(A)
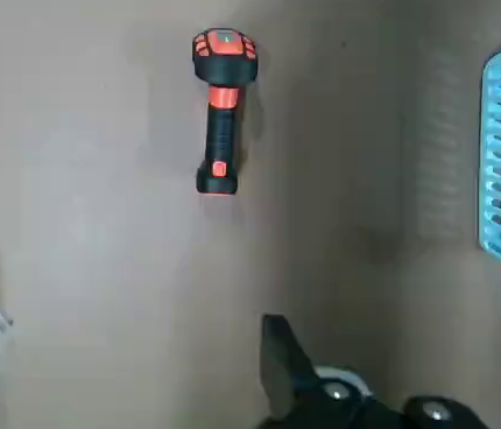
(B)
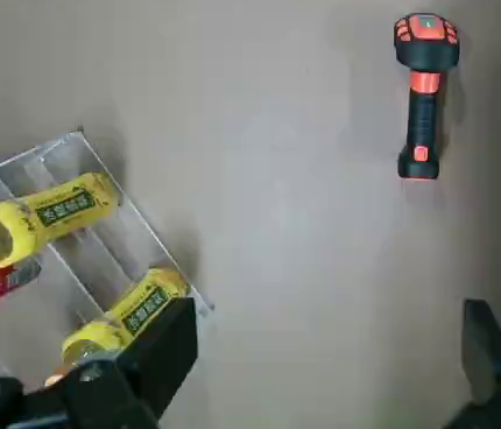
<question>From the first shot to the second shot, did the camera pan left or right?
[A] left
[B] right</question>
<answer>[A] left</answer>
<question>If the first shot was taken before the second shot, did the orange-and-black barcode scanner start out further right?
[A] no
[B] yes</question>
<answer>[A] no</answer>
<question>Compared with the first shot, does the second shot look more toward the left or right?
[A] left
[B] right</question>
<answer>[A] left</answer>
